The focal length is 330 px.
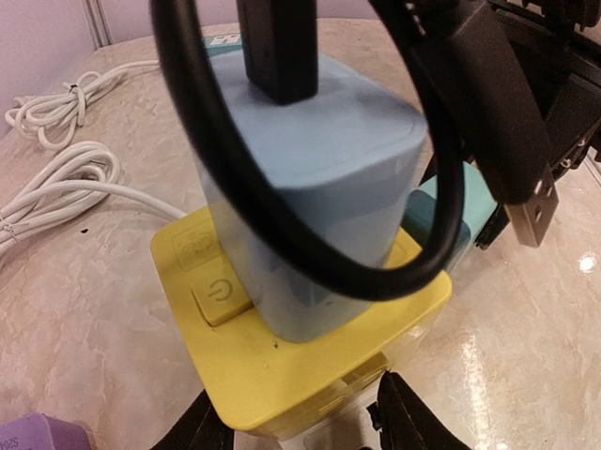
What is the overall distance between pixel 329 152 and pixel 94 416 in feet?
0.571

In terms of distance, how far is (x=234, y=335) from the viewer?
2.82 inches

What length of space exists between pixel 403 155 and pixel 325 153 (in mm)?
11

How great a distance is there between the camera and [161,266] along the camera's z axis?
0.278 ft

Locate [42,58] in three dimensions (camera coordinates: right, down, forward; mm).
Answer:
(-453, -293, 403)

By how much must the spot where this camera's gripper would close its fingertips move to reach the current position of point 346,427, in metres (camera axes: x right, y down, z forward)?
(0.019, 0.038, 0.032)

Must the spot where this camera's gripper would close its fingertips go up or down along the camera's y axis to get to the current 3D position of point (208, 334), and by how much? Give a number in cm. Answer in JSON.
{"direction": "up", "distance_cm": 2.6}

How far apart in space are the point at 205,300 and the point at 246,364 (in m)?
0.018

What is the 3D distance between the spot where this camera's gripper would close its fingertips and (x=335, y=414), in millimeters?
50

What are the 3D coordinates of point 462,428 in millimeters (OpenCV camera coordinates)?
(74, 94, 120)

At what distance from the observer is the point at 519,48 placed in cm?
10.5

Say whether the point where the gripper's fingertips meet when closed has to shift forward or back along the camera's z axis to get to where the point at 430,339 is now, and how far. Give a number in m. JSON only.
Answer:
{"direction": "forward", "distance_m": 0.057}

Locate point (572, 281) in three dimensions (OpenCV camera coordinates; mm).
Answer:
(176, 36, 163)

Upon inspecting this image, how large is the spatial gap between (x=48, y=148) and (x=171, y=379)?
10.44 inches

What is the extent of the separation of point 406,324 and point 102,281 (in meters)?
0.182

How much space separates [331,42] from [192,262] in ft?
1.404

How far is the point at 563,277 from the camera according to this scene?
0.543 feet

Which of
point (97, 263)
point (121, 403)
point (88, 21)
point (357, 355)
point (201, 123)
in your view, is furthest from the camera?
point (88, 21)

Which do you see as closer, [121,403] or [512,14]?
[512,14]

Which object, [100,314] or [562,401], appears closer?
[562,401]

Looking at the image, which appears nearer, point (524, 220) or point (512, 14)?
point (524, 220)

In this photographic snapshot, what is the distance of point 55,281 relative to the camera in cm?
17.8

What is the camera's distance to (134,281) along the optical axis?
0.179 metres

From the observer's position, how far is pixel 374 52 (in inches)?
15.25

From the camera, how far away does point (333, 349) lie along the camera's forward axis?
0.070 m

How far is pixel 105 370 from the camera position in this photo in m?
0.143

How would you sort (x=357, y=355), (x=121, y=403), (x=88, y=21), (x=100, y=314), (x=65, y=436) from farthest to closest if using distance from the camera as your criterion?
(x=88, y=21), (x=100, y=314), (x=121, y=403), (x=65, y=436), (x=357, y=355)
